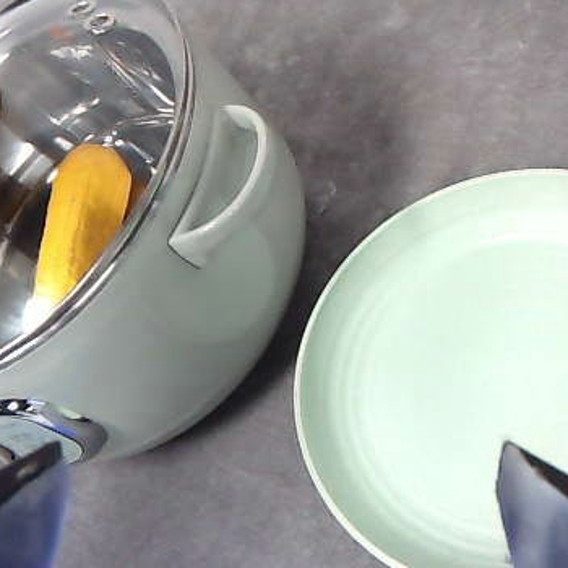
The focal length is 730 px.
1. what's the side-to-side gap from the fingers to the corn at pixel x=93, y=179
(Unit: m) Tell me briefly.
About 0.109 m left, I think.
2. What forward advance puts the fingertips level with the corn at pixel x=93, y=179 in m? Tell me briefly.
The corn at pixel x=93, y=179 is 0.309 m ahead.
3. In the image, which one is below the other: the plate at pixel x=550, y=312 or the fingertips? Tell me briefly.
In the image, the fingertips are below the plate at pixel x=550, y=312.
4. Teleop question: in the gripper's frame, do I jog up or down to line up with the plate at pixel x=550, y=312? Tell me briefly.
Move the gripper down.
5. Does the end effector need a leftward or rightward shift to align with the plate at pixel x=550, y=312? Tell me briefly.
My answer: right.
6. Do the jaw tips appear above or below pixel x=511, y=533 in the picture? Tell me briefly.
In the picture, the jaw tips are above pixel x=511, y=533.
